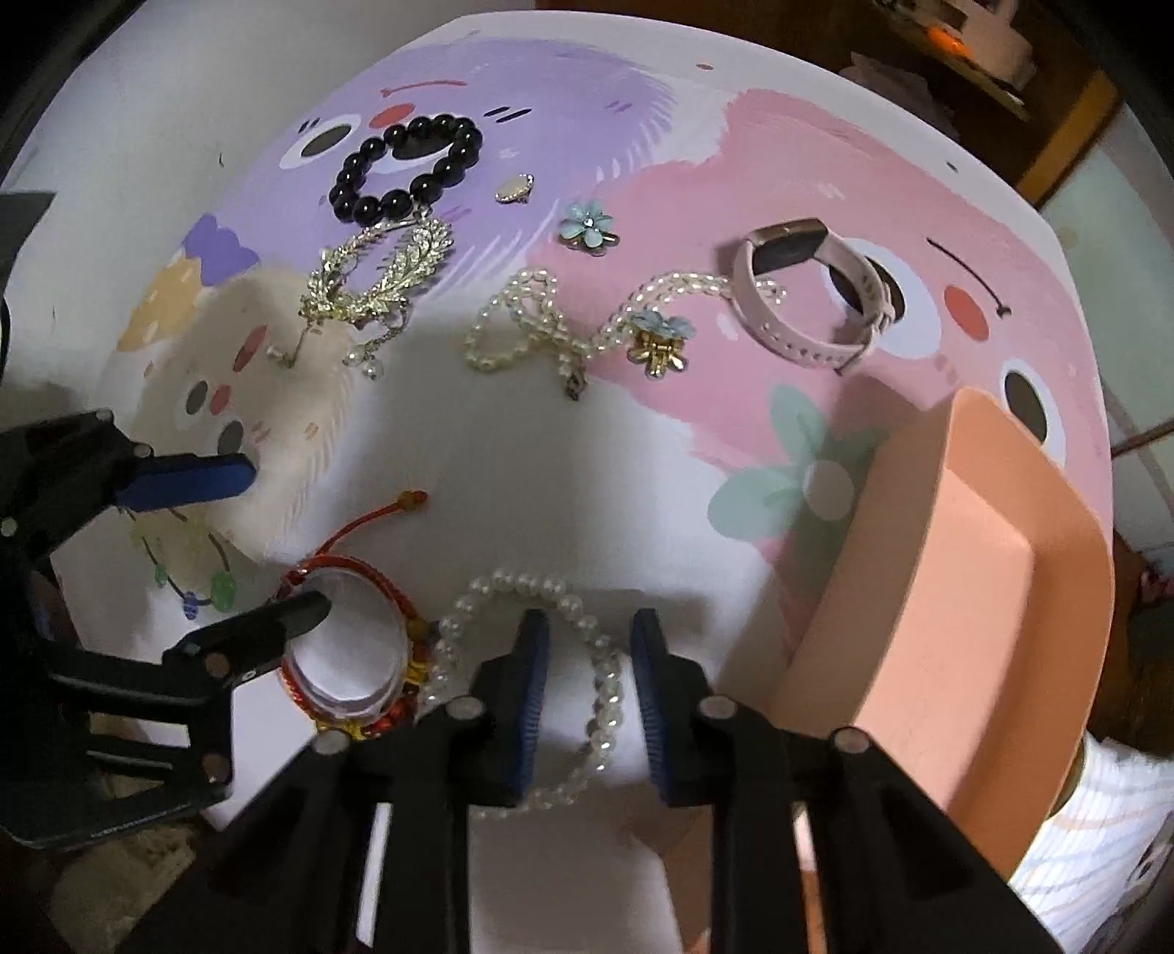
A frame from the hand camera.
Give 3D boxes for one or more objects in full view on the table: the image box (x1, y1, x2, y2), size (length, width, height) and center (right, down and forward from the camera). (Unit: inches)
- pink smart band: [730, 219, 894, 373], [3.0, 2.3, 1.0], [3.5, -2.8, 5.7] in
- blue flower earring: [558, 199, 619, 256], [0.9, 0.7, 0.6], [0.0, -3.8, 6.3] in

